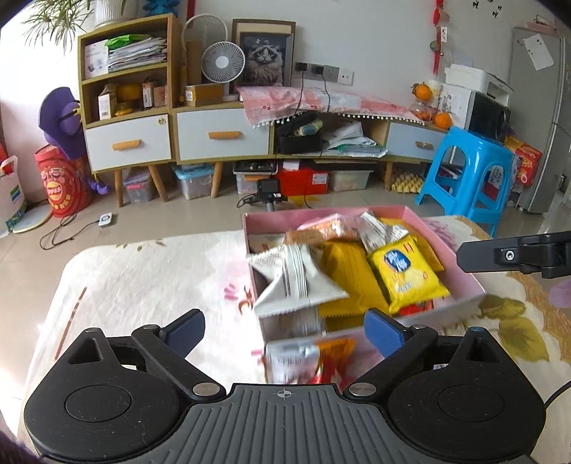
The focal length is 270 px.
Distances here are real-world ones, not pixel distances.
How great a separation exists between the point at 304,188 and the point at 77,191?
1.07 metres

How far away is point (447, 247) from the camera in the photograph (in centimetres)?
30.1

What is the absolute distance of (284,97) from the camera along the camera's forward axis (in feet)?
3.06

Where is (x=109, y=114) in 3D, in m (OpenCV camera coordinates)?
(-0.690, -0.520, 0.775)

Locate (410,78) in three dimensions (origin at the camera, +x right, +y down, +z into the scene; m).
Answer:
(0.702, -0.954, 1.162)

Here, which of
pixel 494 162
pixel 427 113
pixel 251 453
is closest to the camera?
pixel 251 453

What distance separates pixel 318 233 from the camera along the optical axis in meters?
0.28

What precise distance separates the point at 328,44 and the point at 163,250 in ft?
4.13

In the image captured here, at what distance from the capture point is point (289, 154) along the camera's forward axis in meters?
1.05

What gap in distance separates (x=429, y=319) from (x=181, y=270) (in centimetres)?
28.5

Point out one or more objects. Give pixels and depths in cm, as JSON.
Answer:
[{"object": "flowered table", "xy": [150, 278], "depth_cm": 29.4}, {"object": "pink box", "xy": [464, 300], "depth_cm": 22.7}]

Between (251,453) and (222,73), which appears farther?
(222,73)

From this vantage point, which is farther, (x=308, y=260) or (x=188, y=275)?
(x=188, y=275)

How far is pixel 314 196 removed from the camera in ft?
3.90

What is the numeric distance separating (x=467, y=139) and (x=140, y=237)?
1397 mm

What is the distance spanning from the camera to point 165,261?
0.32 m

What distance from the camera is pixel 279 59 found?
1.00 metres

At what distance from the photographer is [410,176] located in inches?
54.55
